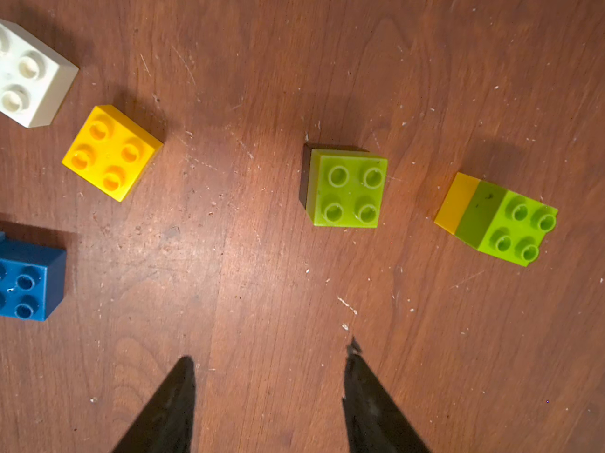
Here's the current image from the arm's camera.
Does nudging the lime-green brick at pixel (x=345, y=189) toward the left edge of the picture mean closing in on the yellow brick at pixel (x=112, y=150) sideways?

Yes.

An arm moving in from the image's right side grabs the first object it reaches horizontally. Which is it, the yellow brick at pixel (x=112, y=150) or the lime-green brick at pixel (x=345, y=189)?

The lime-green brick.

